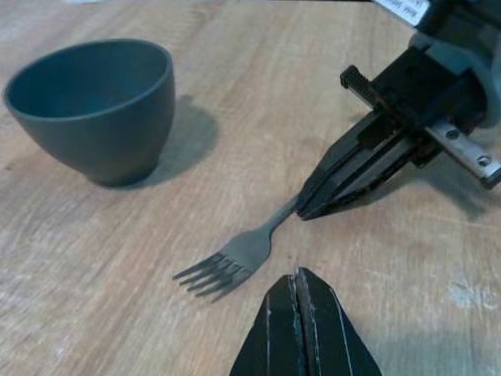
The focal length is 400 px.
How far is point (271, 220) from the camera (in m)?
0.23
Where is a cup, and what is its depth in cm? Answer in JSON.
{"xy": [94, 102], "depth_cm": 26.9}
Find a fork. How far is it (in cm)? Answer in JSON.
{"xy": [225, 270], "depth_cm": 21.0}
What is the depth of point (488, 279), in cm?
19.8
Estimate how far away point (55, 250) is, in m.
0.23
